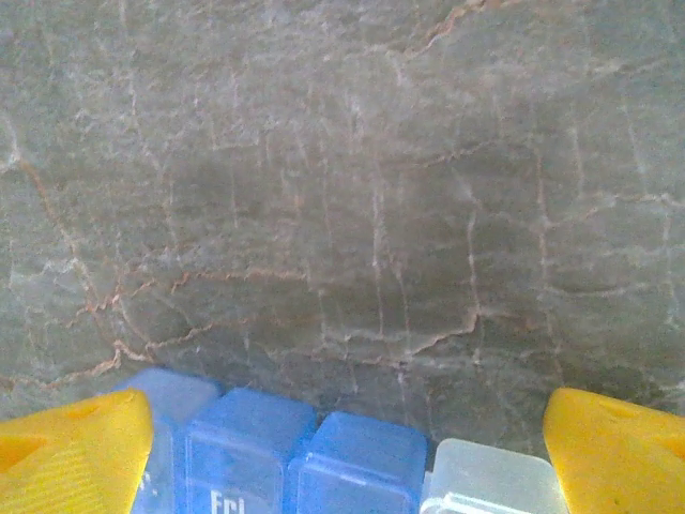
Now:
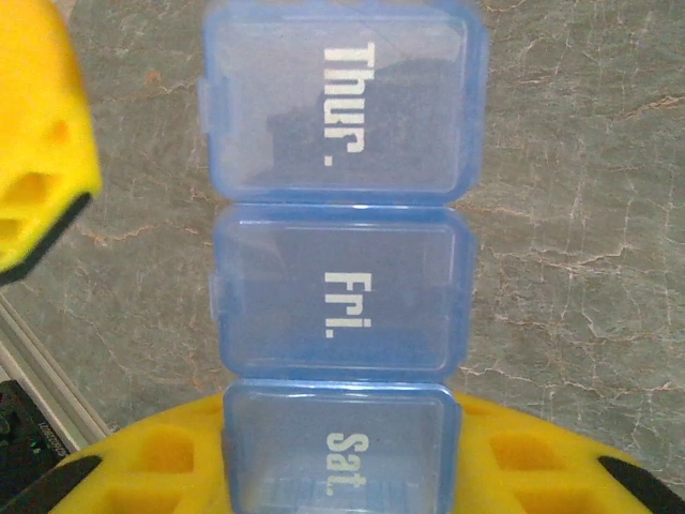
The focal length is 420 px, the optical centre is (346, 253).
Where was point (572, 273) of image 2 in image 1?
[401, 373]
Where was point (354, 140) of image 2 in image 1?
out of view
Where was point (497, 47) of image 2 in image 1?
out of view
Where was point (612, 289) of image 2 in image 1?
[473, 393]
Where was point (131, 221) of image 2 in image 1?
out of view
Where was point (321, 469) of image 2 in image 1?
out of view
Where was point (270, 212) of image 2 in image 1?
out of view
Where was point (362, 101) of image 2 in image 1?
out of view
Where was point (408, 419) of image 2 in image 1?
out of view
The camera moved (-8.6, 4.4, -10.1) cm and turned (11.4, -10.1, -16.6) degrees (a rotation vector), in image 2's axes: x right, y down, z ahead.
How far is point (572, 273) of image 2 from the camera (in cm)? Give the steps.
Match in image 1: (401, 373)
Lens distortion: small
With the camera's turn undone = (401, 373) rotated by (-11.4, 10.1, 16.6) degrees = (431, 499)
Parallax in y = 499 - 273 = 226 px
Pixels from centre = 499 - 253 = 246 px
Depth = (focal length * move down - pixels from centre * move ahead) / parallax = (420 * 4.4 - 246 * (-10.1)) / 226 = (1848 - (-2484.6)) / 226 = 4332.6 / 226 = 19.2 cm
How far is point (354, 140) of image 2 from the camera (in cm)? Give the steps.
Match in image 1: out of view, so can't triangulate
Depth ≈ 6.0 cm
